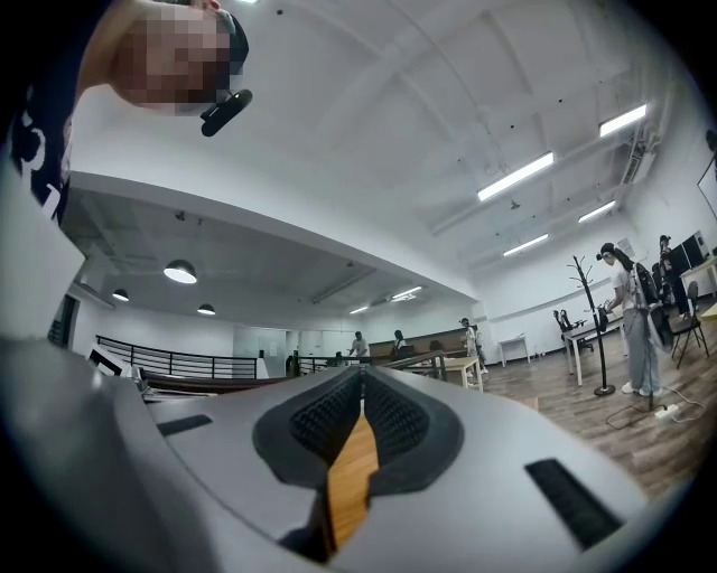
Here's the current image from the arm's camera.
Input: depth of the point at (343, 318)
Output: 7.53 m
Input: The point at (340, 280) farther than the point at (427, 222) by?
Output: 2.28 m
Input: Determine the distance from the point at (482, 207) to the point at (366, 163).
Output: 2.44 m
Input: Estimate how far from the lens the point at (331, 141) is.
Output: 1.94 m
